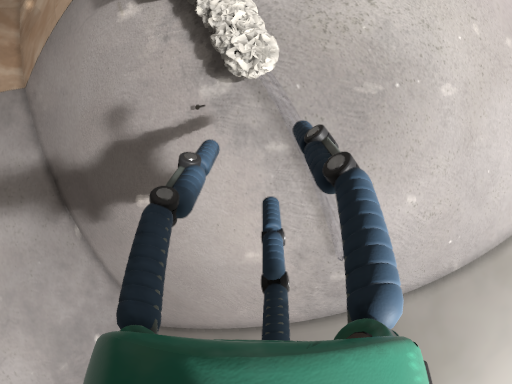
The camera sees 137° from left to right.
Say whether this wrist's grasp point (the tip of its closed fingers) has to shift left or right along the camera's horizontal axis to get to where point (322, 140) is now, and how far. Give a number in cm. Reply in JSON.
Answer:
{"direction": "right", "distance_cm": 3.3}

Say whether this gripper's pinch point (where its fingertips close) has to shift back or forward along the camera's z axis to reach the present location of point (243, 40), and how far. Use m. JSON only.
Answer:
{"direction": "forward", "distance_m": 0.061}

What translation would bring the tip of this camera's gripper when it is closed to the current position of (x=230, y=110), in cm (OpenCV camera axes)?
(-4.9, -12.5, 18.9)

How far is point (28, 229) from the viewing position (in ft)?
1.355

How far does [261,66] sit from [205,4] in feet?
0.431

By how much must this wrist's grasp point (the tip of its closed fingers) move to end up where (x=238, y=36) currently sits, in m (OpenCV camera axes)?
(-0.026, -0.176, 0.051)

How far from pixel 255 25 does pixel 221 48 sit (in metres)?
0.057

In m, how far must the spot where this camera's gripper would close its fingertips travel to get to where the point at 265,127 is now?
0.211

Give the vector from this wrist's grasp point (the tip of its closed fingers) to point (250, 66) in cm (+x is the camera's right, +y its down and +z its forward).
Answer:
(-1.1, -14.5, 8.0)

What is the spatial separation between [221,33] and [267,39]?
0.061 metres

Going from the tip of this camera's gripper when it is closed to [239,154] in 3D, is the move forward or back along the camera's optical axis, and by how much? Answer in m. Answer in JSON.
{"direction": "forward", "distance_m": 0.217}

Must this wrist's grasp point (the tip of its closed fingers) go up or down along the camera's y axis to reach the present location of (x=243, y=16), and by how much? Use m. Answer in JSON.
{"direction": "up", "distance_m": 0.210}

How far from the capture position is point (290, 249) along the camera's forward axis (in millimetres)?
439

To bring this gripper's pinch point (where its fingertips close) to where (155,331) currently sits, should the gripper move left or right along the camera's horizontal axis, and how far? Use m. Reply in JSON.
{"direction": "left", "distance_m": 0.035}

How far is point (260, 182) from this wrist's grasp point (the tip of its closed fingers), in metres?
0.229

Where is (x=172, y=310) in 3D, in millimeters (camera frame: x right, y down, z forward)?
(-300, 426, 648)

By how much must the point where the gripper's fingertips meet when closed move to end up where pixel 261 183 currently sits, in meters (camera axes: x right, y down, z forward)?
(0.006, 0.002, 0.230)

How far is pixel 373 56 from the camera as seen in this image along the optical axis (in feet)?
0.879

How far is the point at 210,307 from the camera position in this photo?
0.583 m

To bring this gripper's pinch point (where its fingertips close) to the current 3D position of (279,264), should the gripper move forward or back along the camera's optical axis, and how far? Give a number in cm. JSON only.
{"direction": "back", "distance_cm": 3.1}
